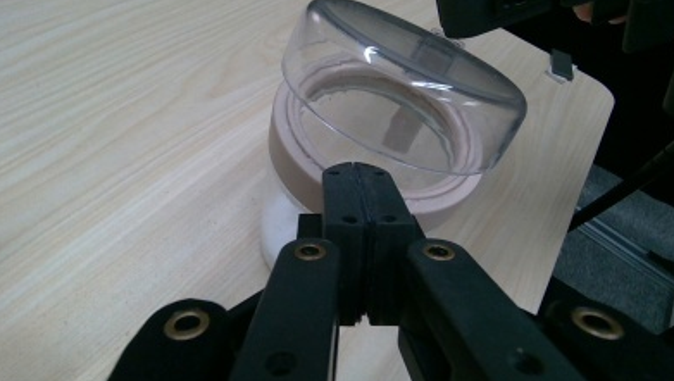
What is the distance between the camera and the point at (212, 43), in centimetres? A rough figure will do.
About 29 centimetres.

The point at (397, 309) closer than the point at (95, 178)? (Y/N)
Y.

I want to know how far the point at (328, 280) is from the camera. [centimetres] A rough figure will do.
About 7 centimetres.

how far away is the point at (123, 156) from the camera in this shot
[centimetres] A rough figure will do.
About 21 centimetres.

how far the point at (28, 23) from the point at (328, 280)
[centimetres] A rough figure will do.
About 32 centimetres.

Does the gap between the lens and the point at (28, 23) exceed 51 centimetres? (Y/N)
N.

